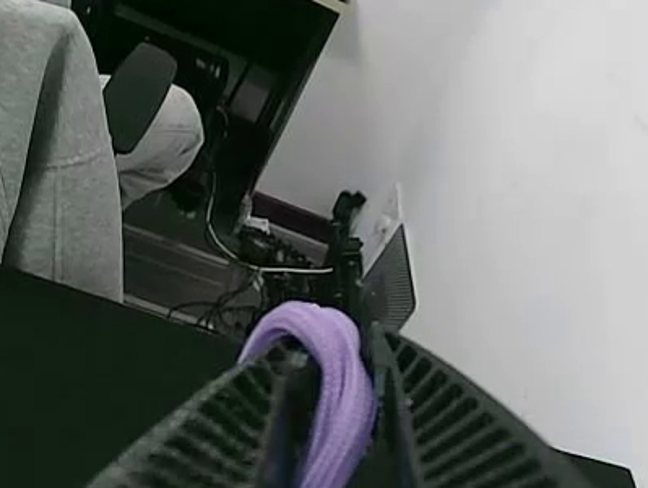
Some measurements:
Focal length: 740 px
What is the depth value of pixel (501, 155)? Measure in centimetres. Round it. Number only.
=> 142
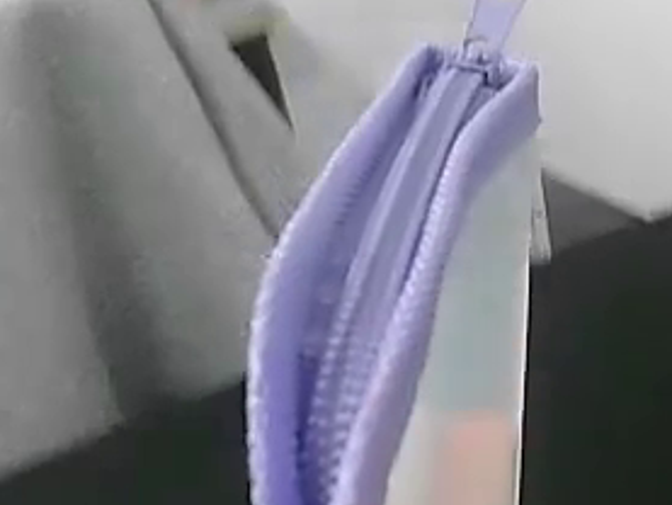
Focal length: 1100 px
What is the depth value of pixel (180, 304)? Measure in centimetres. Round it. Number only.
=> 71
